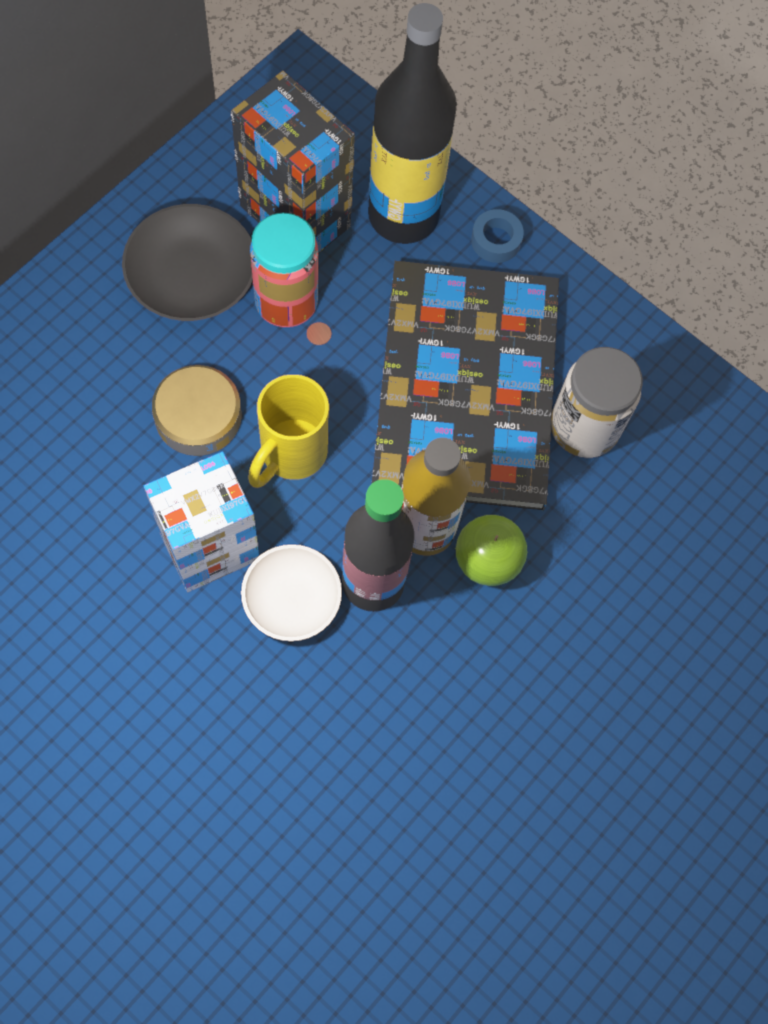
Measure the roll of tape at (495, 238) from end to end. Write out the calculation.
True size ≈ 5.7 cm
Opposite edges: (490, 261), (503, 210)
Size in pixels = √((503 - 490)² + (261 - 210)²) = 53 px
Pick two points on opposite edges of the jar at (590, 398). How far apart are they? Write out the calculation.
True size ≈ 6.9 cm
Opposite edges: (563, 385), (629, 418)
Size in pixels = √((629 - 563)² + (418 - 385)²) = 74 px
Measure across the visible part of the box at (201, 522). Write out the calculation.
True size ≈ 8.0 cm
Opposite edges: (163, 540), (246, 502)
Size in pixels = √((246 - 163)² + (540 - 502)²) = 91 px
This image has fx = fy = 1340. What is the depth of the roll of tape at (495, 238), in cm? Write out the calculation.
Depth = focal length · true size / size in pixels = 1340 · 5.7 / 53 = 144.1 cm
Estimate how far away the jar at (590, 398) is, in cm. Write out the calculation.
Depth = focal length · true size / size in pixels = 1340 · 6.9 / 74 = 124.9 cm
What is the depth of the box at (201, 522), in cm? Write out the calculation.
Depth = focal length · true size / size in pixels = 1340 · 8.0 / 91 = 117.8 cm
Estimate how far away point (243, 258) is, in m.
1.369
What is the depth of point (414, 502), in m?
1.169
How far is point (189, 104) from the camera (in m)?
1.751
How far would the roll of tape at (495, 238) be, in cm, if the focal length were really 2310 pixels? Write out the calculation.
Depth = focal length · true size / size in pixels = 2310 · 5.7 / 53 = 248.4 cm
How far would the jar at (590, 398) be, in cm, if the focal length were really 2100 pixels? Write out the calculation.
Depth = focal length · true size / size in pixels = 2100 · 6.9 / 74 = 195.8 cm
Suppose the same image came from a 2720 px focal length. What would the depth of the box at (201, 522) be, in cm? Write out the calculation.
Depth = focal length · true size / size in pixels = 2720 · 8.0 / 91 = 239.1 cm
